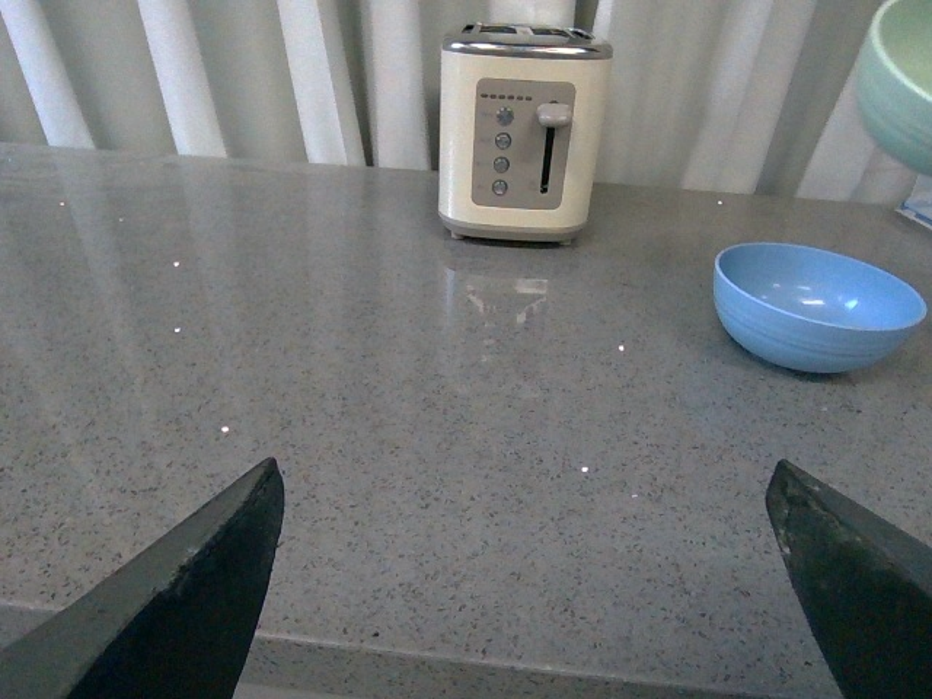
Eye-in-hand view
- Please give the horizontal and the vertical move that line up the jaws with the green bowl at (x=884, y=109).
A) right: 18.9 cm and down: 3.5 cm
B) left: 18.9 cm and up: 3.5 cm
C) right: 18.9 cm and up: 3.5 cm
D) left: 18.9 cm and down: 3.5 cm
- C
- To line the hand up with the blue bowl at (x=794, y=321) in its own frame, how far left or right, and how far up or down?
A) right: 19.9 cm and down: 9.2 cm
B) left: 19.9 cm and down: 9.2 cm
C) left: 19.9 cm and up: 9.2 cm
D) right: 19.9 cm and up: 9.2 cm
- A
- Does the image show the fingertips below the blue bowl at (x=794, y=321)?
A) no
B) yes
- B
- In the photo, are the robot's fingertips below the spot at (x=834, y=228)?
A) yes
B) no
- A
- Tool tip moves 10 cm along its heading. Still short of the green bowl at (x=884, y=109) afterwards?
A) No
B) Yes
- B
